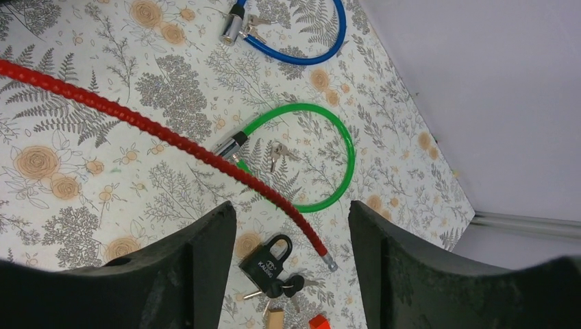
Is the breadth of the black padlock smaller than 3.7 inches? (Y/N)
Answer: Y
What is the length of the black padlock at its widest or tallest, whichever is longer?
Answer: 3.5 inches
